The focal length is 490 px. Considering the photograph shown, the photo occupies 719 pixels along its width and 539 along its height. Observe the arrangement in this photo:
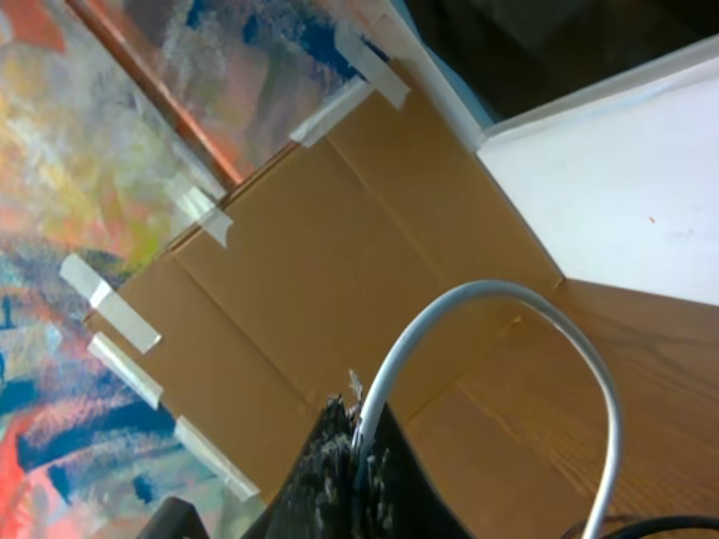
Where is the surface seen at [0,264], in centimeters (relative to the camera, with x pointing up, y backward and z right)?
(1.0, -87.9, -66.8)

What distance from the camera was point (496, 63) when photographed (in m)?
0.903

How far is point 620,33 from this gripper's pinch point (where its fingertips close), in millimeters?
725

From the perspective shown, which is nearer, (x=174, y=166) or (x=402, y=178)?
(x=174, y=166)

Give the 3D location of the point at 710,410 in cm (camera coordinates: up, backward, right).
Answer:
(-17.6, -61.1, 43.6)

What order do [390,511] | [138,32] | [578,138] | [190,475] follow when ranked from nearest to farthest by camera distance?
[390,511] → [578,138] → [138,32] → [190,475]

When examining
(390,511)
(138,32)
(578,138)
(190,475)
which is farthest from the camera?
(190,475)

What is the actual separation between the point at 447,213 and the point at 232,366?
54.3 cm

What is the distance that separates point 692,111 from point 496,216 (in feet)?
1.693

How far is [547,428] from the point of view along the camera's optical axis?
0.769m

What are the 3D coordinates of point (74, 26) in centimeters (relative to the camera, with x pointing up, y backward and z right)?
(45.0, -87.3, -52.7)

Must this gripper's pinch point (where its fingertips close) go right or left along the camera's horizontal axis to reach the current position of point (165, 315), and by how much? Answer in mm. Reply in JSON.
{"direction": "left", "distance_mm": 377}

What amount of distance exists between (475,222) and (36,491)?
1.035 meters

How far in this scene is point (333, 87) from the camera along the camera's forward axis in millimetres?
969

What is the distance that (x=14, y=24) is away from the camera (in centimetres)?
85.5

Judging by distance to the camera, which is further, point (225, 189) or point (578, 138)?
point (225, 189)

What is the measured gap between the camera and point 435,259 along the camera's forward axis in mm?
1035

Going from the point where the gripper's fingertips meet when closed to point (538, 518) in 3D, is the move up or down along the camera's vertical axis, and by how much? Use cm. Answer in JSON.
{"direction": "down", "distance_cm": 29.6}

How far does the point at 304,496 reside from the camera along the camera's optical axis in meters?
0.065

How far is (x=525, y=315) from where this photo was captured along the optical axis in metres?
1.085

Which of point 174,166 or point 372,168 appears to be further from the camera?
point 372,168

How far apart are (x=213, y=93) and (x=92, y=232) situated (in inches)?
13.90

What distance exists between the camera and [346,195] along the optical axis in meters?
0.988

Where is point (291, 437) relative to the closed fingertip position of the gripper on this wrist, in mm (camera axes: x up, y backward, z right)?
(-317, -917, -139)

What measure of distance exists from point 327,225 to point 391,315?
0.232m

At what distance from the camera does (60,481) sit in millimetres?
931

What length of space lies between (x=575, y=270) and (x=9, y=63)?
1.174 m
